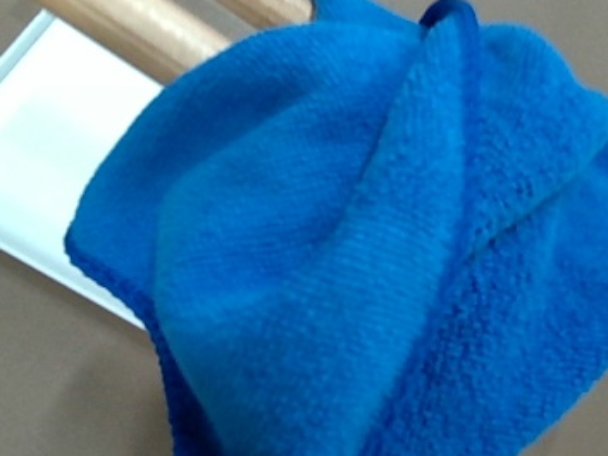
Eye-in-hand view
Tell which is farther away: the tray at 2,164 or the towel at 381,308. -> The tray
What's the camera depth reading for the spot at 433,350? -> 10.8 cm
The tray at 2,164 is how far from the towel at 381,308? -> 18.9 cm
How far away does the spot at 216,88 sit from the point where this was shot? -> 11.7 cm
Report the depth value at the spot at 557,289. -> 12.1 cm
